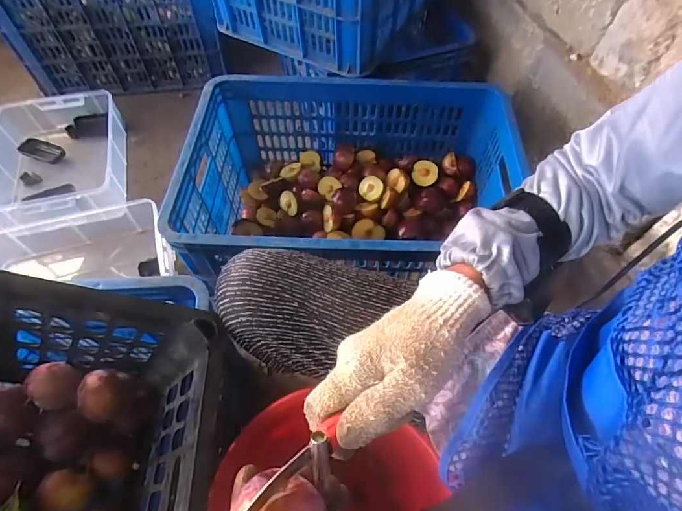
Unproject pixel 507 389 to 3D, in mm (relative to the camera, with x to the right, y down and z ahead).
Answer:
(153, 124, 354)

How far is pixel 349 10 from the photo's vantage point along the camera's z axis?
25.48 inches

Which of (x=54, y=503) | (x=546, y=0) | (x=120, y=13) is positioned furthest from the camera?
(x=120, y=13)

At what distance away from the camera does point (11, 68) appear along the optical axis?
1.201m

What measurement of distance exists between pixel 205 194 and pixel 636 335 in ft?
2.082

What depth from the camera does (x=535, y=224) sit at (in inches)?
11.50

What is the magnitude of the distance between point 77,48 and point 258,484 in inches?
49.82

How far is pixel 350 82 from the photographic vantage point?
0.719 m

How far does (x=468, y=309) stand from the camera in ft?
0.842

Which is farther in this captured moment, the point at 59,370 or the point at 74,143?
the point at 74,143

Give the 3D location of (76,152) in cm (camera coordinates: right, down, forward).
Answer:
(-71.4, -27.7, 108.7)

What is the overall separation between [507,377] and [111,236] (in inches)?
34.71

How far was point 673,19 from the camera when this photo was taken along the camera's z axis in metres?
0.520

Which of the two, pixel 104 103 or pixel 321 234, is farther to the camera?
pixel 104 103

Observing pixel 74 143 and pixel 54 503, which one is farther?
pixel 74 143

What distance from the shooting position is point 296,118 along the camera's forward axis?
78.9cm

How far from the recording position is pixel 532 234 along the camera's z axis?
28.9 centimetres

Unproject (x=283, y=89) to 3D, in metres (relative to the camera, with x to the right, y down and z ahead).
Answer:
(-0.105, -0.305, 0.733)

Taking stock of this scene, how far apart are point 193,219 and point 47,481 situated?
0.375 metres

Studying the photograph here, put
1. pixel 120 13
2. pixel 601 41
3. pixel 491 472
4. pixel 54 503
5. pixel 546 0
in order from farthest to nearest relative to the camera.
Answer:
pixel 120 13 → pixel 546 0 → pixel 601 41 → pixel 54 503 → pixel 491 472

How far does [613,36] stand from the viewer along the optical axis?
24.25 inches

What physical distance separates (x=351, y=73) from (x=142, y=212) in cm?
52.5

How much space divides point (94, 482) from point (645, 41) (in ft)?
3.032
